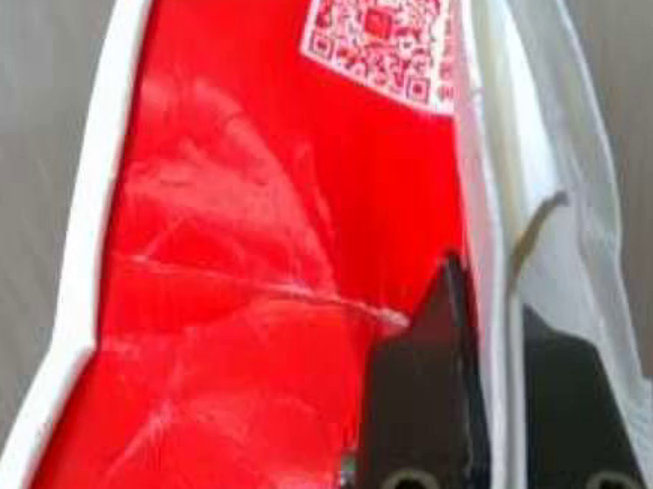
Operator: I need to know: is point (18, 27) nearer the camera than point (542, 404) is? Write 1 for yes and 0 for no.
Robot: 0
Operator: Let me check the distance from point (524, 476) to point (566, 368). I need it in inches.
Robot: approx. 0.9 inches
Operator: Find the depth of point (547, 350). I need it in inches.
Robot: approx. 4.7 inches
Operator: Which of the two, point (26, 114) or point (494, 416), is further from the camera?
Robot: point (26, 114)
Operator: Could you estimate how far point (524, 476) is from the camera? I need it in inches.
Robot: approx. 3.8 inches
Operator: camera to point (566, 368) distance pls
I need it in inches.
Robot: approx. 4.5 inches
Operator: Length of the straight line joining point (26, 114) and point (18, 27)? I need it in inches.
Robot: approx. 1.3 inches
